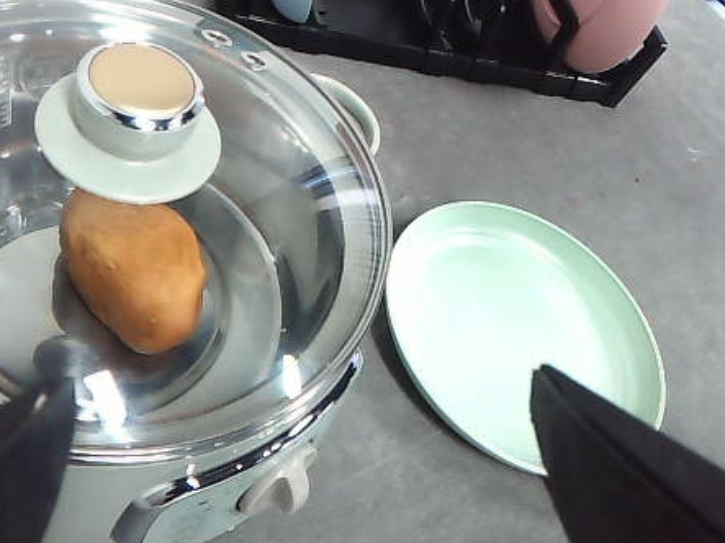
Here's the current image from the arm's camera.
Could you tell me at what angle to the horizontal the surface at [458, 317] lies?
1°.
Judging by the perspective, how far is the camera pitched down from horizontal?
49°.
